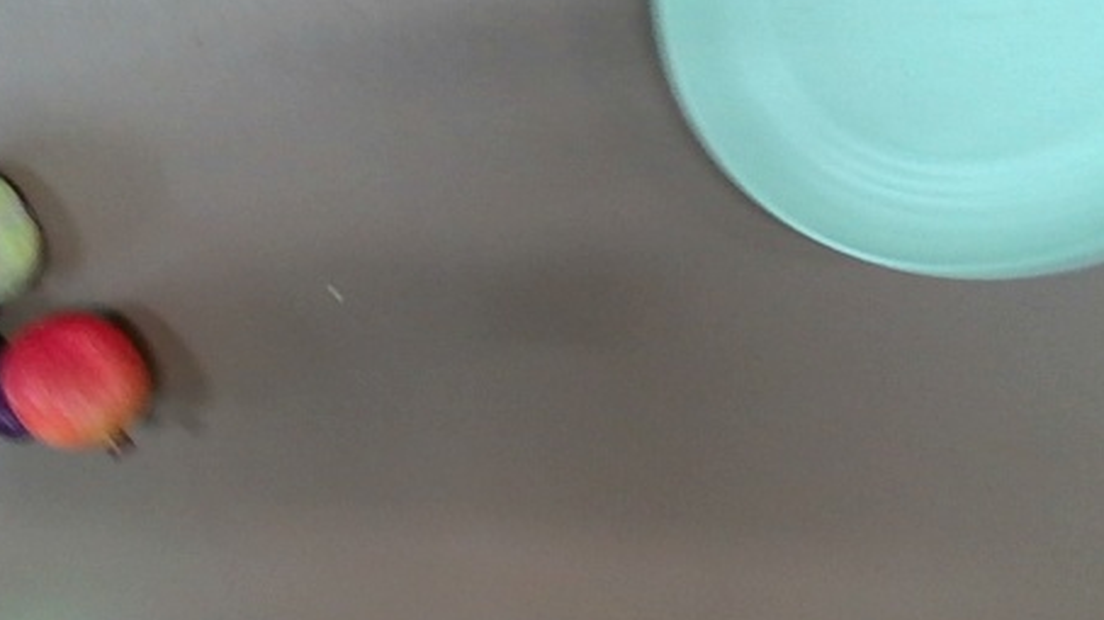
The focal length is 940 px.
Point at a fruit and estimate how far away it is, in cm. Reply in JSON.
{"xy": [74, 378], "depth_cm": 52.2}
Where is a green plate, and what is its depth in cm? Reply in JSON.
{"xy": [954, 44], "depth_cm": 33.3}
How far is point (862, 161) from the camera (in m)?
0.360
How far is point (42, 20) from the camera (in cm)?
49.1
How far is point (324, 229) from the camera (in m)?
0.482
